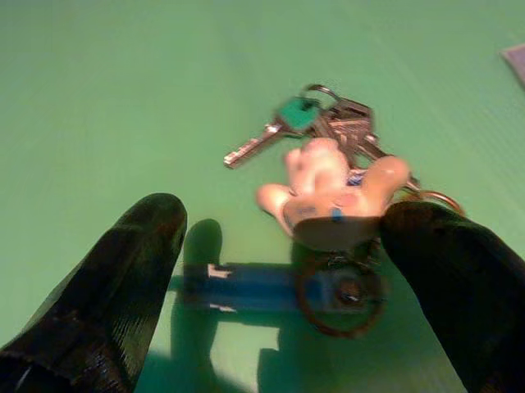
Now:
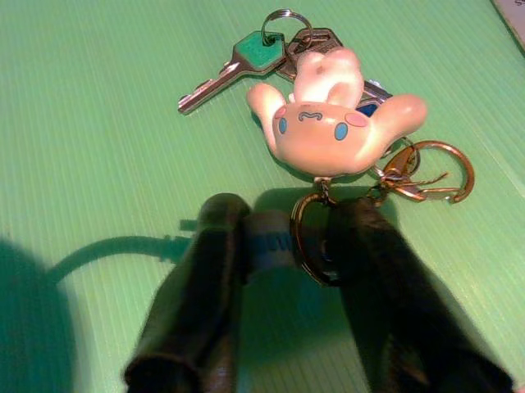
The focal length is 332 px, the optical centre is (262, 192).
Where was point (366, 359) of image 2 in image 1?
on the gripper
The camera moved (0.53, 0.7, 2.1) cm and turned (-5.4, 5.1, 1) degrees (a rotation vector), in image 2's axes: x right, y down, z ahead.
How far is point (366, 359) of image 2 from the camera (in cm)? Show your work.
Same point in image 1: it moves with the camera, so can't triangulate
Depth by eye ≈ 7.6 cm
